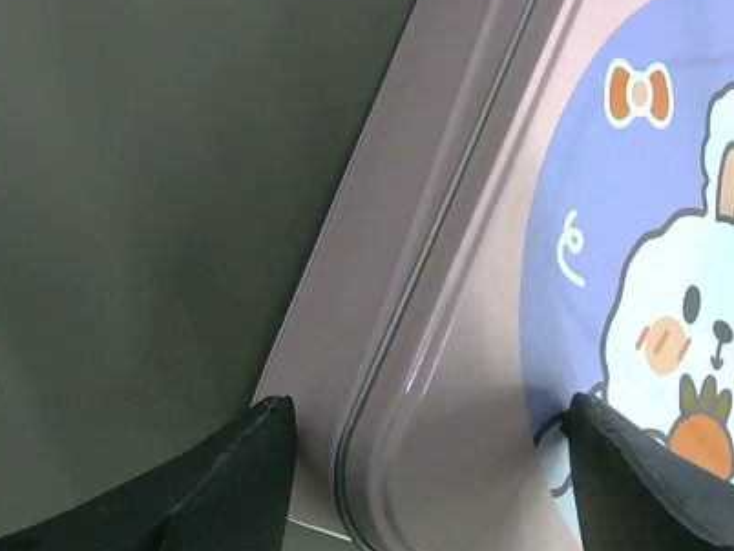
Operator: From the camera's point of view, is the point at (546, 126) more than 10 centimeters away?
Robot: yes
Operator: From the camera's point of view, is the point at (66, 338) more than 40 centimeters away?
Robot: no
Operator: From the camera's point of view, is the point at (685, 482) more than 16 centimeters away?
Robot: no
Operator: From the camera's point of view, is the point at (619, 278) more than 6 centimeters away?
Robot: yes
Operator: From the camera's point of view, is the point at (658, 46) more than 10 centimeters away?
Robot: yes
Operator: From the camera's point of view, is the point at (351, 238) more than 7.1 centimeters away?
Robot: yes
